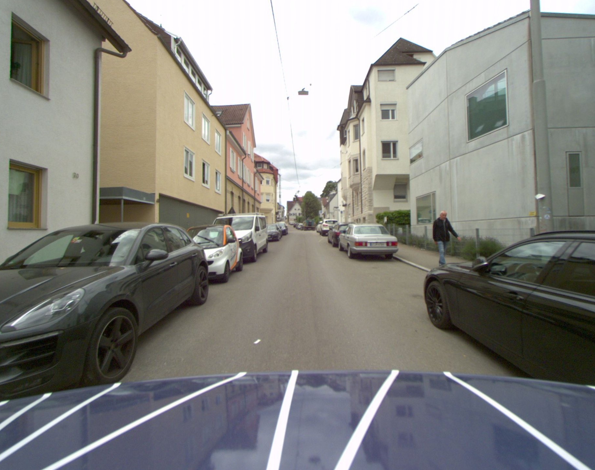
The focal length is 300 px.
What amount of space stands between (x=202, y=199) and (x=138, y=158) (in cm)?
555

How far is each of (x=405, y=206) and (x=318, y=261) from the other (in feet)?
53.2

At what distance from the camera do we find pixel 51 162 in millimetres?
6595

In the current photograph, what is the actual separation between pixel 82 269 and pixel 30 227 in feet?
10.2

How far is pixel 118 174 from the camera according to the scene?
37.9ft

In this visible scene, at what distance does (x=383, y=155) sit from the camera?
2393cm

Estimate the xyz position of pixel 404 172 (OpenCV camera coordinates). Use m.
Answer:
(8.57, -5.10, 23.79)

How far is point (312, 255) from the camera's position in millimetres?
14062

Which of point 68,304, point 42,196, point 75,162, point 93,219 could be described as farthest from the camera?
point 93,219

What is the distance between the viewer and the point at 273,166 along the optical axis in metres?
57.6

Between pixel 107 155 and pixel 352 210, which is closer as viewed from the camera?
pixel 107 155

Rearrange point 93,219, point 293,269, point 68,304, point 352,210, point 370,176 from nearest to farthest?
point 68,304, point 93,219, point 293,269, point 370,176, point 352,210

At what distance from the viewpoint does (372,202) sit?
83.5 ft

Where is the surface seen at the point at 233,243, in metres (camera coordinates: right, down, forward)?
(-2.02, 0.25, 9.26)

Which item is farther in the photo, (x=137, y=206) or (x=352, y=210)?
(x=352, y=210)

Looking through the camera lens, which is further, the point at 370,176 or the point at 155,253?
the point at 370,176

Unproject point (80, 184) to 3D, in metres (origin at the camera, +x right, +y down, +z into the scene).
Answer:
(-5.55, -1.30, 7.47)

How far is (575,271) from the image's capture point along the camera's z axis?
92.0 inches

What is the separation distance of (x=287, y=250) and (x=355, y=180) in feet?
50.1

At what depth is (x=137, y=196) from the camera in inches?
407

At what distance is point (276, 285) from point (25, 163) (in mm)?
6016

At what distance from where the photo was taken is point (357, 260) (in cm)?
1230

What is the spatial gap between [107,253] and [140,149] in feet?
24.9
